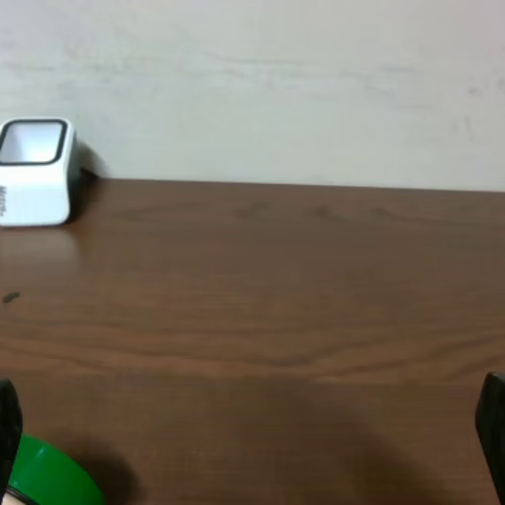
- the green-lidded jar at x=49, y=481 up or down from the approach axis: down
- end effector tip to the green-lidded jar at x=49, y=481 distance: 138 millimetres
